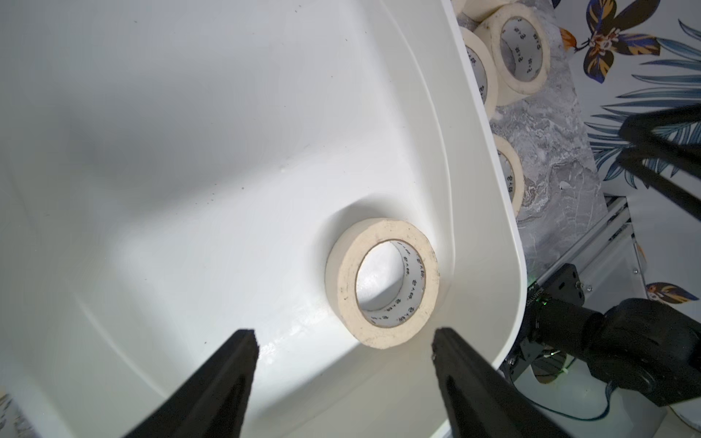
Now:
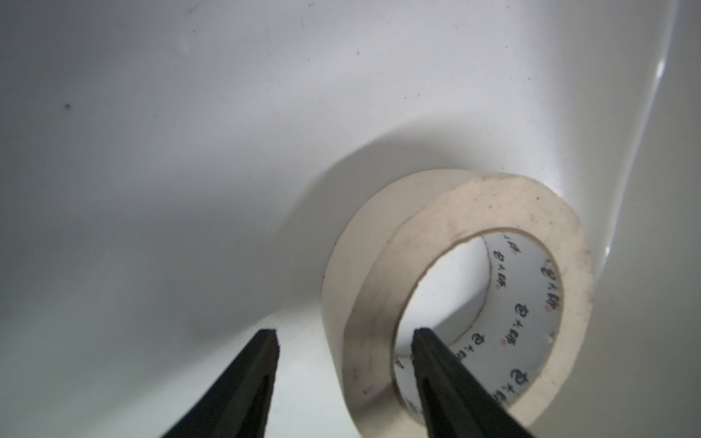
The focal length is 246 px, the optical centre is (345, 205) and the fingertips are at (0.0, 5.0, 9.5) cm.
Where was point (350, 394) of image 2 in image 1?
[339, 300]
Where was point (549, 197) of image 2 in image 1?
[413, 229]
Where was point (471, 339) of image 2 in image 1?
[395, 302]
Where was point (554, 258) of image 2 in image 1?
[419, 253]
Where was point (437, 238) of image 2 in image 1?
[371, 240]
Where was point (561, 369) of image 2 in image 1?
[429, 306]
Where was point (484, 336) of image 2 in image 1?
[400, 299]
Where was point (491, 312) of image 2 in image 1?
[404, 287]
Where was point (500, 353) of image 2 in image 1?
[405, 303]
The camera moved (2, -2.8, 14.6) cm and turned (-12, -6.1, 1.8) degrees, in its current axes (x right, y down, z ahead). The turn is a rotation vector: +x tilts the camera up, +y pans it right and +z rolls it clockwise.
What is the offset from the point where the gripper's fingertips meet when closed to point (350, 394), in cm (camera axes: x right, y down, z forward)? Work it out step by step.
Match in image 1: (339, 300)
Lens distortion: small
Without the rotation = (339, 300) rotated by (12, 6.1, -1.8) degrees = (367, 244)
Shift in y = 244 − 394 = -150 px
Pixels from centre = 244 − 205 = 39 px
Depth = (focal length × move down − pixels from centre × move ahead) ÷ shift = (246 × (-2.8) − 39 × 14.6) ÷ (-150) = (-688.8 − 569.4) ÷ (-150) = -1258.2 ÷ (-150) = 8.4 cm
Right of the camera ≈ 0.2 cm
Down from the camera ≈ 6.1 cm
Offset = (right, down, depth) − fingertips = (0.2, 6.1, 8.4) − (0.0, 5.0, 9.5) = (0.2, 1.1, -1.1) cm
Between the fingers? yes
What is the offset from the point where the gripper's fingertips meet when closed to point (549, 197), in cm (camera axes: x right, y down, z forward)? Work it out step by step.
Match in image 1: (413, 229)
Lens distortion: small
Without the rotation = (413, 229) rotated by (12, 6.1, -1.8) degrees = (442, 175)
Shift in x = 442 − 549 = -107 px
Pixels from centre = 442 − 345 = 97 px
Depth = (focal length × move right − pixels from centre × move ahead) ÷ shift = (246 × 2 − 97 × 14.6) ÷ (-107) = (492 − 1416.2) ÷ (-107) = -924.2 ÷ (-107) = 8.6 cm
Right of the camera = (x − centre x) × depth ÷ focal length = (549 − 345) × 8.6 ÷ 246 = 7.1 cm
Down from the camera = (y − centre y) × depth ÷ focal length = (197 − 205) × 8.6 ÷ 246 = -0.3 cm
Offset = (right, down, depth) − fingertips = (7.1, -0.3, 8.6) − (0.0, 5.0, 9.5) = (7.1, -5.3, -0.9) cm
Between the fingers? no
